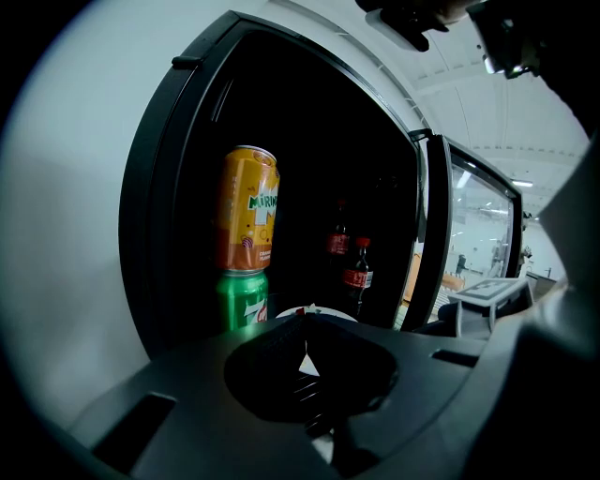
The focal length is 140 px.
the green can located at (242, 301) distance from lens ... 0.11 m.
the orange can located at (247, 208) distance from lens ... 0.10 m.
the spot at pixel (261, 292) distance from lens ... 0.13 m.
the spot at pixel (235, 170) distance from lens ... 0.10 m.
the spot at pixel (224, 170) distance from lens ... 0.10 m.
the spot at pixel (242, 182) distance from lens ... 0.10 m.
